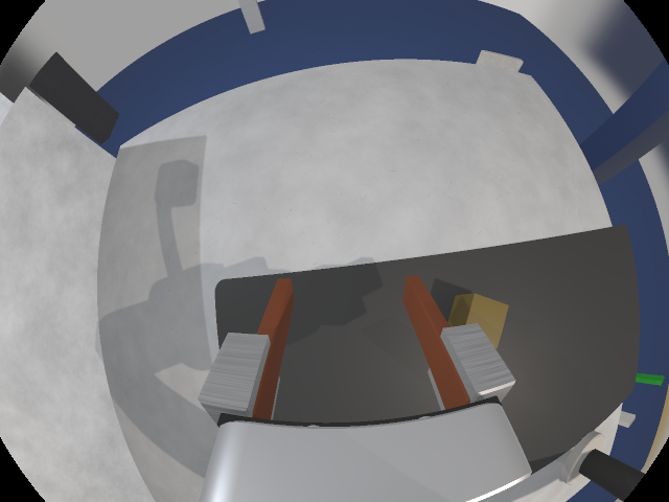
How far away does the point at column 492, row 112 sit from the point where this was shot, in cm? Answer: About 23.4 cm from the camera.
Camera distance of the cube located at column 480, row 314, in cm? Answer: The depth is 15.2 cm.
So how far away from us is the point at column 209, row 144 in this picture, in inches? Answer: 9.8 in.
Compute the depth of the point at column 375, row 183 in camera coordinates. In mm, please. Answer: That's 220 mm.
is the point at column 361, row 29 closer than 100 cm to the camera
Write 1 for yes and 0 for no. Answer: 0
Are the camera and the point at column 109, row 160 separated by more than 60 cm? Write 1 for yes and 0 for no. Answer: 0
